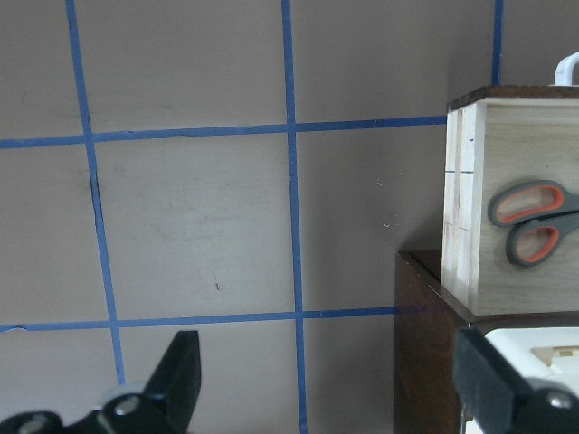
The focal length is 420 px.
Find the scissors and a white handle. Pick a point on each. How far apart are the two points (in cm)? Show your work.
Scissors: at (541, 210), depth: about 38.8 cm
White handle: at (564, 72), depth: about 40.4 cm
Gap across the image: about 13.8 cm
Depth gap = 40.4 - 38.8 = 1.6 cm
Distance = sqrt(gap across the image^2 + depth gap^2) = sqrt(13.8^2 + 1.6^2) = 13.9 cm
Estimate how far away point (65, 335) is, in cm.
53.8
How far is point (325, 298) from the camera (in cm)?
53.4
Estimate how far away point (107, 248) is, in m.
0.522
